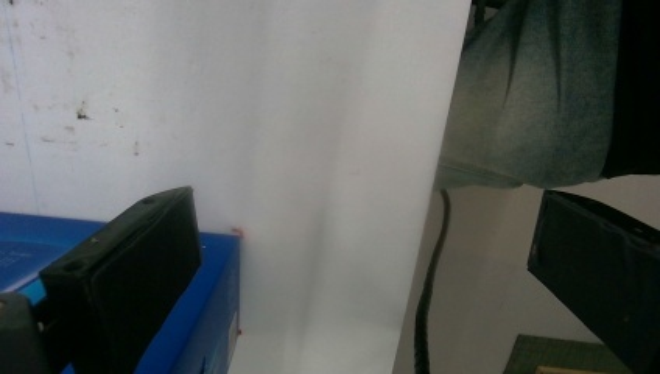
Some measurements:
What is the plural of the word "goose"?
The plural of "goose" is "geese".
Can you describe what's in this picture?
Two black gripper fingers reach over a smudged white surface with a blue box on the left, while a person's clothed leg and a dark cord show on the right.
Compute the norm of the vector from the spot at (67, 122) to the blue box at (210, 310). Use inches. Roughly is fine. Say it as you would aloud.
Seven inches
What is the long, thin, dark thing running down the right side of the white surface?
It looks like a cord or cable.
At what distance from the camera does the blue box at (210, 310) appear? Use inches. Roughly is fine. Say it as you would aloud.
Eight inches
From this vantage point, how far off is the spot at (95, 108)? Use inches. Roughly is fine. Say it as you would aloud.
Nine inches
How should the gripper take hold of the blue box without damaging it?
Grip it gently by two opposite sides, with just enough force that the sides don't get crushed.
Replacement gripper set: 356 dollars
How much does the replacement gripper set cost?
The replacement gripper set costs 356 dollars.
